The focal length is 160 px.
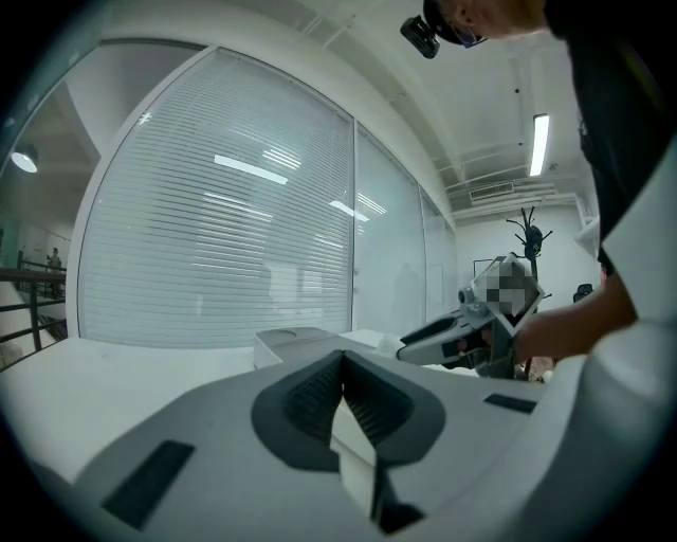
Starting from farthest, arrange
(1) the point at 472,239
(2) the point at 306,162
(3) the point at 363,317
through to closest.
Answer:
1. (1) the point at 472,239
2. (3) the point at 363,317
3. (2) the point at 306,162

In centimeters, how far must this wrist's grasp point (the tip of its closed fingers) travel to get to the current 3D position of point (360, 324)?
78.4

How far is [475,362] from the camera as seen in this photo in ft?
0.54

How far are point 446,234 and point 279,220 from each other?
9.473ft

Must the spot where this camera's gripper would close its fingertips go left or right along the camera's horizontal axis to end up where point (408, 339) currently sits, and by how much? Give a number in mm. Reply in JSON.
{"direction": "right", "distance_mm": 106}

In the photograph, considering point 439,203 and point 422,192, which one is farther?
point 439,203

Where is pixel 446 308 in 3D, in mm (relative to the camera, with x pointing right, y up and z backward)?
(1707, -584, -2189)

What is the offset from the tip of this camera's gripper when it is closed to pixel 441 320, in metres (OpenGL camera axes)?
(0.157, -0.025, -0.113)

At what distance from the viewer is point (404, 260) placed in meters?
1.24

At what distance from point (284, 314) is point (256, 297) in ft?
0.42

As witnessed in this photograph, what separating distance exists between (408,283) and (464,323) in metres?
1.18

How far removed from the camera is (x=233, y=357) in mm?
397

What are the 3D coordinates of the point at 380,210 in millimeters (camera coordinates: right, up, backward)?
(296, 431, -1059)

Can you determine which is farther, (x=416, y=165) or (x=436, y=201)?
(x=436, y=201)

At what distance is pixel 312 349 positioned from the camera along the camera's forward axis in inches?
12.35

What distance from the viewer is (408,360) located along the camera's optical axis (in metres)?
0.18

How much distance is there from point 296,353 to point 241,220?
48.1 centimetres

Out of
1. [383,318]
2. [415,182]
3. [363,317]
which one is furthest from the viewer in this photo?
[415,182]

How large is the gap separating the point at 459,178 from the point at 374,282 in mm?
3253

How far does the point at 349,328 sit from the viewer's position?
0.80 meters

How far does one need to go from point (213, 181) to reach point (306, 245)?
43.6cm

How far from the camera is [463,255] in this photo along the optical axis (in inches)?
116.87

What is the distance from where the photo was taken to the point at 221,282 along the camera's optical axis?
45.6cm

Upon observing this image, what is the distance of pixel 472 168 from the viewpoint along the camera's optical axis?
2220 mm

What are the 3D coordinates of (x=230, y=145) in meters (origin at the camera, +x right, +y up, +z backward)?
(-0.424, 0.495, -0.457)

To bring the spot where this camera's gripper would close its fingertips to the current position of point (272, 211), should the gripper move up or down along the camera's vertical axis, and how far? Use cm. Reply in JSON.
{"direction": "up", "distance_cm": 29.1}
